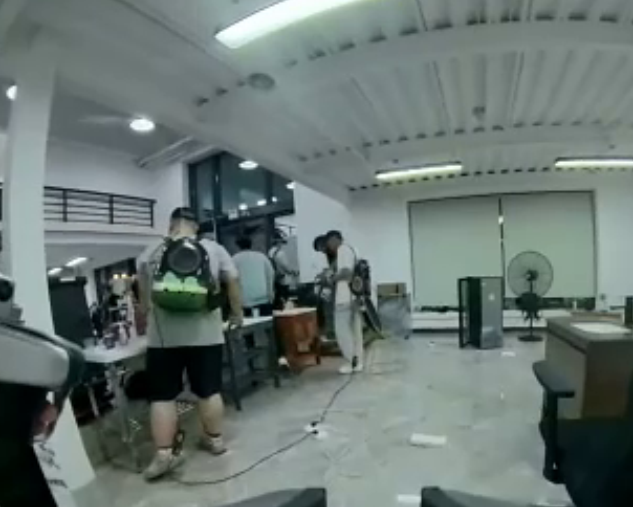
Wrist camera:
What margin of depth does point column 275, row 357 have over point column 254, row 430? I need it in meters.
roughly 1.10 m
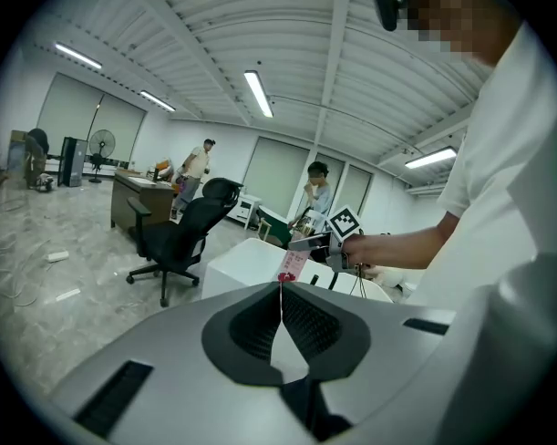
What margin of depth does point column 392, row 177 have over point column 169, row 302? I need it in meters.
roughly 2.22 m
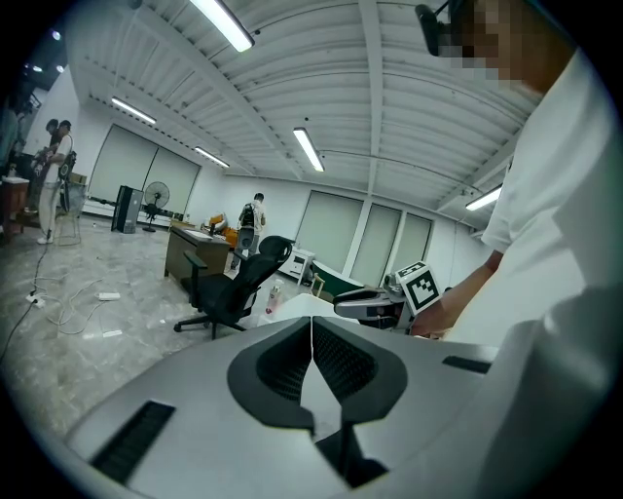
What margin of depth does point column 429, row 200 have over point column 346, row 303? I need it in meters.
roughly 2.63 m
